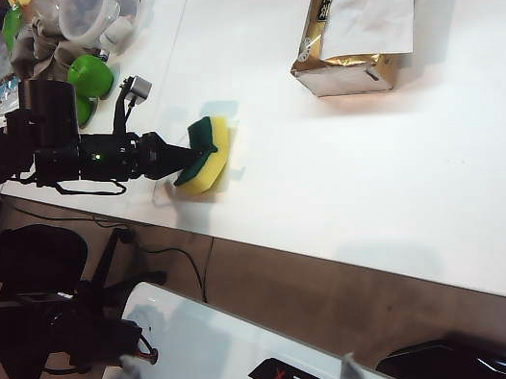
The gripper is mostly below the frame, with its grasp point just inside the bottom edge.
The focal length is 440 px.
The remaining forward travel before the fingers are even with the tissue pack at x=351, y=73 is 14 inches.
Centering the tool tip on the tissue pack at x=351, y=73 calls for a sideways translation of 3 inches to the right.
